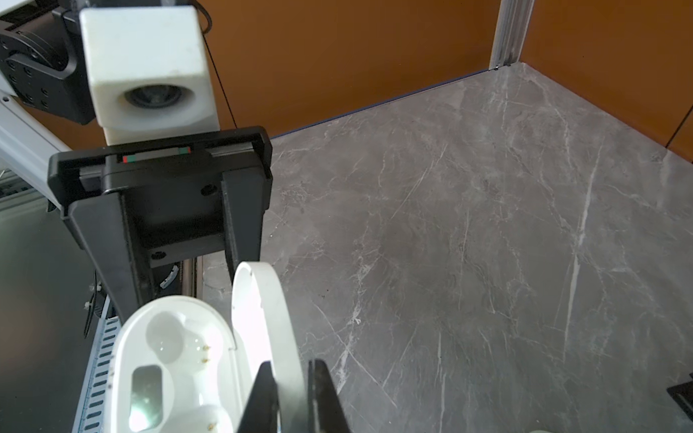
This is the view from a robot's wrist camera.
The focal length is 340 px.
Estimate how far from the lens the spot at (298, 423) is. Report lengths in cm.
About 8.4 centimeters.
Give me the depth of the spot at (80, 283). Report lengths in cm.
About 48.7 centimeters.
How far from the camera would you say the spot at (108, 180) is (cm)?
About 13.0 centimeters.
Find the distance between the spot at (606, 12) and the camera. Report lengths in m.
About 0.593 meters.
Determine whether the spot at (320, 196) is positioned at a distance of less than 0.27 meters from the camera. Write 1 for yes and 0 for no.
0
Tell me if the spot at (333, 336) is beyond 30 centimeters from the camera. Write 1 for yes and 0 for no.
1
